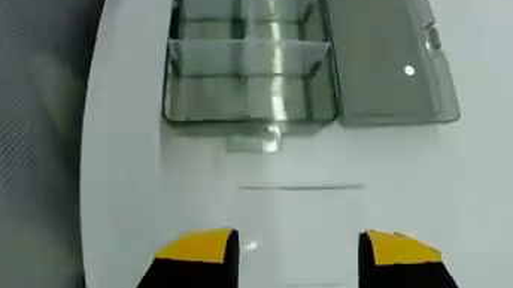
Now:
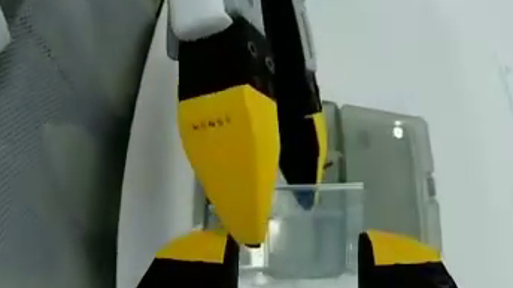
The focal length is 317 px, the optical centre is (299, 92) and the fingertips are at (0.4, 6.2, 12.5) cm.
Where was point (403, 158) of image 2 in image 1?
[396, 6]
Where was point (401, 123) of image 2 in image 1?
out of view
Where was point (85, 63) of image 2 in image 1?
out of view
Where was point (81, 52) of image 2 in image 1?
out of view
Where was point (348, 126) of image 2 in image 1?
out of view
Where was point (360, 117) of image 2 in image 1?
out of view
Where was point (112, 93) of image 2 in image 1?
out of view
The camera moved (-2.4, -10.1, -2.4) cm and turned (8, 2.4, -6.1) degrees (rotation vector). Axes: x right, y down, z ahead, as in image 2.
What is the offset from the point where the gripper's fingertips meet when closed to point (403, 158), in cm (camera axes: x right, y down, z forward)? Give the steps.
Match in image 1: (396, 6)
Lens distortion: too large to triangulate
Depth by eye ≈ 32.2 cm
Right of the camera ≈ 11.1 cm
Down from the camera ≈ 7.1 cm
From the fingertips = (right, down, depth) − fingertips = (11.1, 7.1, 32.2) − (0.4, 6.2, 12.5) = (10.7, 0.9, 19.7) cm
Between the fingers? no
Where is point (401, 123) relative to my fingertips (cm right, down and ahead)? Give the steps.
Match in image 1: out of view, so can't triangulate
Depth by eye ≈ 33.7 cm
Right of the camera ≈ 11.3 cm
Down from the camera ≈ 3.3 cm
From the fingertips = (right, down, depth) − fingertips = (11.3, 3.3, 33.7) − (0.4, 6.2, 12.5) = (10.9, -2.9, 21.2) cm
Between the fingers? no
